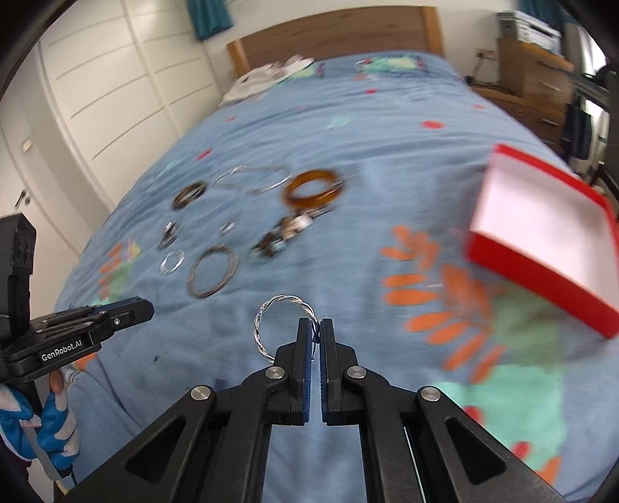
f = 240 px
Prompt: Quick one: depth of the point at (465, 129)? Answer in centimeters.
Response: roughly 34.6cm

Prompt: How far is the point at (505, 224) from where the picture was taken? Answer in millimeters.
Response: roughly 196mm

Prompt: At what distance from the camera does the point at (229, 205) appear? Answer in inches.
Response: roughly 13.0in

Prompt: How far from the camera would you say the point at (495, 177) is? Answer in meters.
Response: roughly 0.237m

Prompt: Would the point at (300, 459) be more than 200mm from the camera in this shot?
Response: no

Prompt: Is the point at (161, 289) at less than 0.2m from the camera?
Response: no

